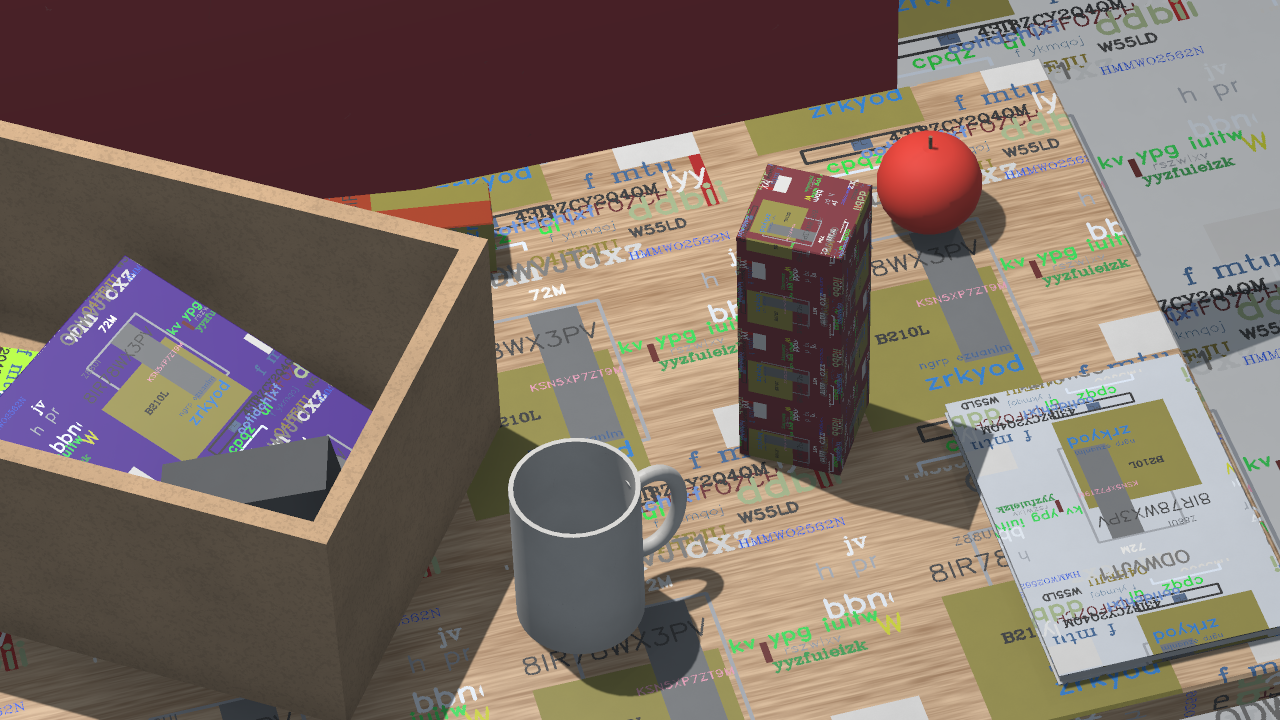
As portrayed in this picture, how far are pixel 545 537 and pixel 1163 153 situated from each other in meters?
1.64

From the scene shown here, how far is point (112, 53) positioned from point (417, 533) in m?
0.71

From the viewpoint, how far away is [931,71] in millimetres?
4423

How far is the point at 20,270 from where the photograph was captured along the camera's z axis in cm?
306.7

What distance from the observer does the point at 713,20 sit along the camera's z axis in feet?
11.89

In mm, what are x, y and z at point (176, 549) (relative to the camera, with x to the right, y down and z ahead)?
(-274, 112, 2796)

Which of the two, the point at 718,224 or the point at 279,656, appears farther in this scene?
the point at 718,224

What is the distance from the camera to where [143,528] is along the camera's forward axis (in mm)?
2792

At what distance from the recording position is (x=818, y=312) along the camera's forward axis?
288.7cm

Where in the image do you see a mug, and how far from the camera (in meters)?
[583, 542], 2.822 meters

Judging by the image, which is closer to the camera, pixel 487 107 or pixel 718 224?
pixel 718 224

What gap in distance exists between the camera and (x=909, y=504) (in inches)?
117.09

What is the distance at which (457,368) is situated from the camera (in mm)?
2908

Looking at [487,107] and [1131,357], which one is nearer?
[1131,357]

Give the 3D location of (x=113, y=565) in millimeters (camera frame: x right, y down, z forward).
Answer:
(-315, 123, 2830)

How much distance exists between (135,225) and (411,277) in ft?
0.62

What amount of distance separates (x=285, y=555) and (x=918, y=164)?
565 millimetres

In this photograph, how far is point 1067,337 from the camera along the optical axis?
10.065 ft
